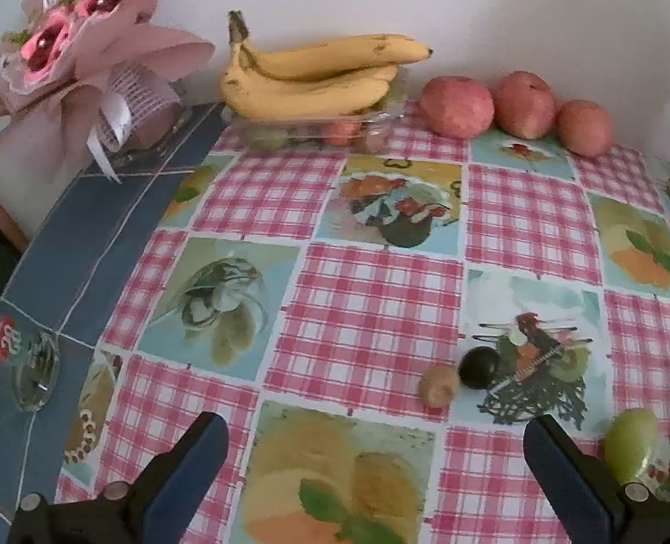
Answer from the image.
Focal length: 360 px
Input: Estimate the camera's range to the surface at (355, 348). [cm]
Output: 23.8
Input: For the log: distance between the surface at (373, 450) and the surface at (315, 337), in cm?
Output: 8.8
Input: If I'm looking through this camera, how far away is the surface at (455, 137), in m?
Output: 0.350
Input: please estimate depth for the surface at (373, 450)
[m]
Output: 0.198
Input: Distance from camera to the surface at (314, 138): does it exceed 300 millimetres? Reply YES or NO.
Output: YES
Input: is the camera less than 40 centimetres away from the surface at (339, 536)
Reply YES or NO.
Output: YES
